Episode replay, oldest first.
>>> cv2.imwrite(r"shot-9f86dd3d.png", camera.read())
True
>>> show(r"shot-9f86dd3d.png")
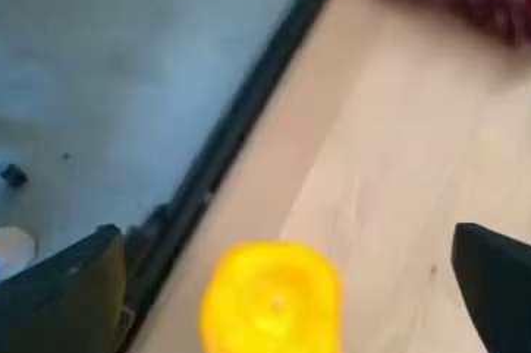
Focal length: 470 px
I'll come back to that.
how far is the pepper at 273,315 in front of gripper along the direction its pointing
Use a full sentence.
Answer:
Moving straight along its axis, the tool tip reaches the level of the pepper at 273,315 after 8.4 centimeters.
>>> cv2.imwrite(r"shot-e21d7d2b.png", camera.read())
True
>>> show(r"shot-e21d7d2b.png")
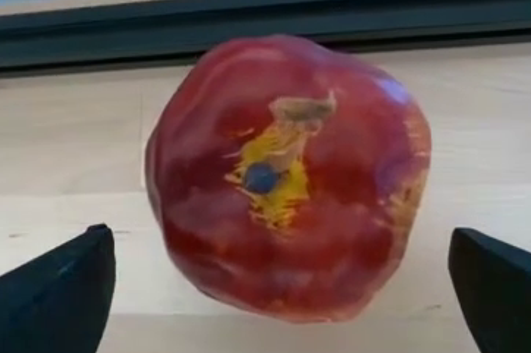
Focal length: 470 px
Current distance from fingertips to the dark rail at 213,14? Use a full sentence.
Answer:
The distance separating the dark rail at 213,14 from the fingertips is 11.2 centimeters.
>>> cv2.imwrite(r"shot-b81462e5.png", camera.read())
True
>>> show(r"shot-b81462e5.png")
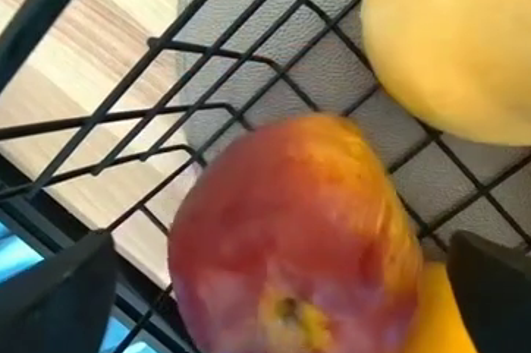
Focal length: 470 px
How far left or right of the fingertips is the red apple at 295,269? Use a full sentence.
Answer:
The TCP must translate sideways to align with the red apple at 295,269, by 0.2 centimeters to the right.
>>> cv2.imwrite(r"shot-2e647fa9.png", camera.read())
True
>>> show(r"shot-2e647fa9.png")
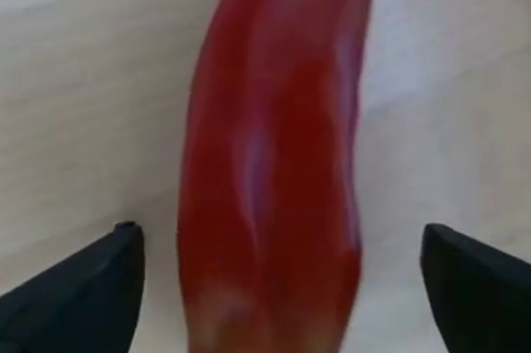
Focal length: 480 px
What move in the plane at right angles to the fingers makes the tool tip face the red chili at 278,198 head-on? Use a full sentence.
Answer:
The sideways and vertical offset from the gripper's axis to the red chili at 278,198 is 0.3 centimeters to the left and 2.0 centimeters up.
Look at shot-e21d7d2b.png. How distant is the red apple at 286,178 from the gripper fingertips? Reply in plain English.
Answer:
Straight-line range from the fingertips to the red apple at 286,178: 2.0 centimeters.
